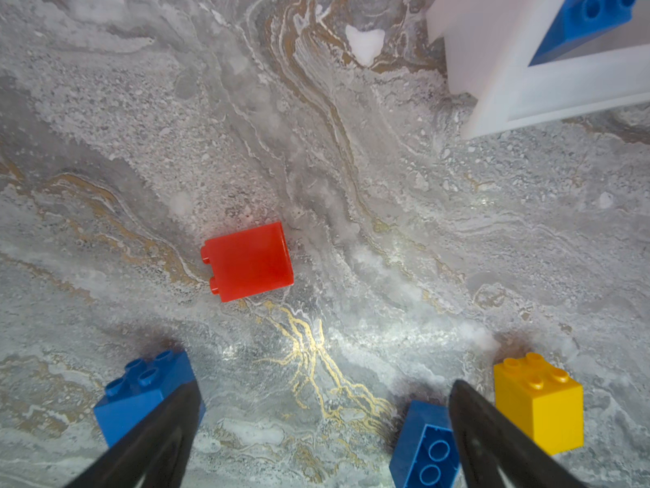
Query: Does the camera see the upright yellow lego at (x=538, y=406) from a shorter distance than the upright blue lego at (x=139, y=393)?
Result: No
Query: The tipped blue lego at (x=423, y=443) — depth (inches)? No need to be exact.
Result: 7 in from the camera.
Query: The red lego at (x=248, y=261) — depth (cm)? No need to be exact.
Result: 14 cm from the camera.
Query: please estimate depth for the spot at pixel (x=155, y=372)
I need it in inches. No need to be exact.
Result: 5 in or so.
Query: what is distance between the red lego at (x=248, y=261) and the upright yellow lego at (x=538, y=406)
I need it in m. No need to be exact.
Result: Just about 0.18 m.
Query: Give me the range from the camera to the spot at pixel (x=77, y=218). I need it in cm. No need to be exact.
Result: Approximately 14 cm.
